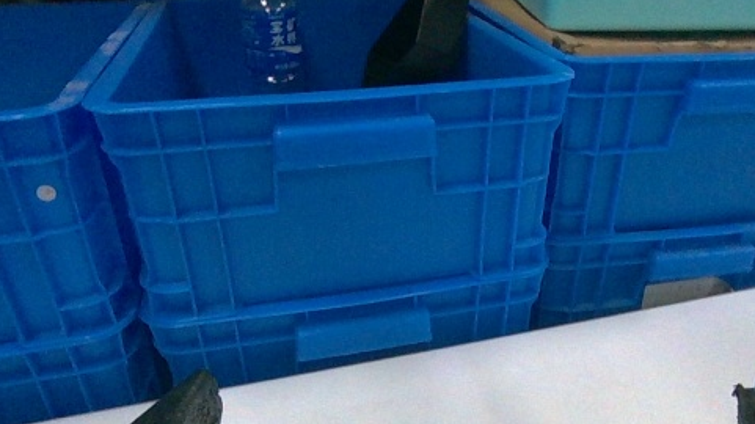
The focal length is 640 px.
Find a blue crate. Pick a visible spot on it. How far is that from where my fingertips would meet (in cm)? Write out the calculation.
Where the fingertips would meet: at (486, 394), depth ≈ 10.0 cm
Blue crate: at (339, 187), depth ≈ 42.5 cm
Ahead = object depth − fingertip depth = 42.5 − 10.0 = 32.5 cm
Right of the fingertips ≈ -7.0 cm
Down from the fingertips ≈ -6.5 cm
Straight-line distance = √(ahead² + right² + down²) = √(32.5² + (-7.0)² + (-6.5)²) = 33.9 cm
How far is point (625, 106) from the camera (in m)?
0.498
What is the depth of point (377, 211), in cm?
44.3
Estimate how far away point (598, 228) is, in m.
0.551
